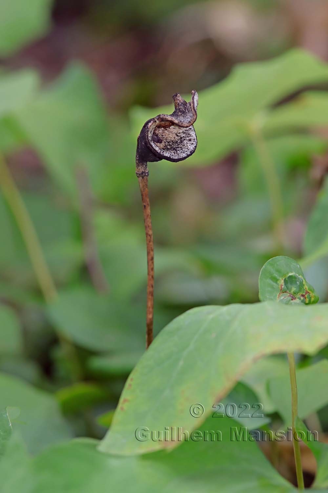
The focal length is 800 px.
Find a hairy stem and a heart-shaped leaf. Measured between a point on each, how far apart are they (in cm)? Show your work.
Hairy stem: at (149, 258), depth ~ 25.9 cm
Heart-shaped leaf: at (284, 282), depth ~ 24.3 cm
Difference across the image ~ 4.2 cm
Depth difference = 25.9 - 24.3 = 1.6 cm
Straight-line distance = sqrt(difference across the image**2 + depth difference**2) = sqrt(4.2**2 + 1.6**2) = 4.5 cm
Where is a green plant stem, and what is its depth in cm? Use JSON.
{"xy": [294, 419], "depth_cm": 24.0}
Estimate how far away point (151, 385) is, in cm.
23.2
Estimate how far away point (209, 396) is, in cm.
21.5
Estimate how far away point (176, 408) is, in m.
0.222
